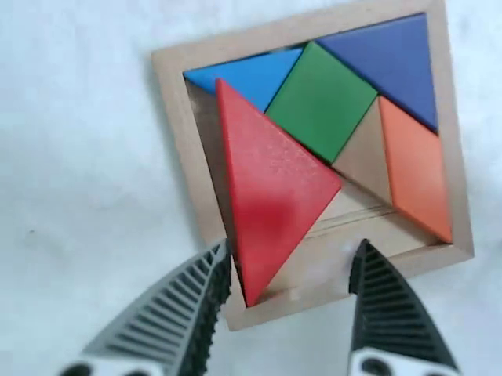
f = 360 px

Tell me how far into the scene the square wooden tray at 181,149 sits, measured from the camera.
It's 5.3 in away.
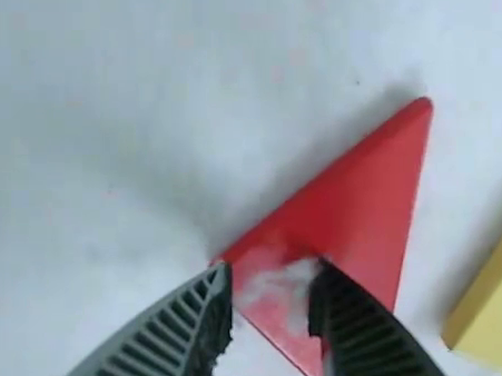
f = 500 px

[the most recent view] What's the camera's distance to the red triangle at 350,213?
It's about 4.6 in away.
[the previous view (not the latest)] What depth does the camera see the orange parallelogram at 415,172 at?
5.6 in or so.
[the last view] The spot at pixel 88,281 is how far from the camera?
Somewhere near 4.9 in.
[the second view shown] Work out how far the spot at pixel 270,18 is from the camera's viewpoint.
4.0 in.
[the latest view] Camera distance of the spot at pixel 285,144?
That's 4.4 in.
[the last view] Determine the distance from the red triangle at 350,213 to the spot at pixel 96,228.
About 2.3 in, straight-line.
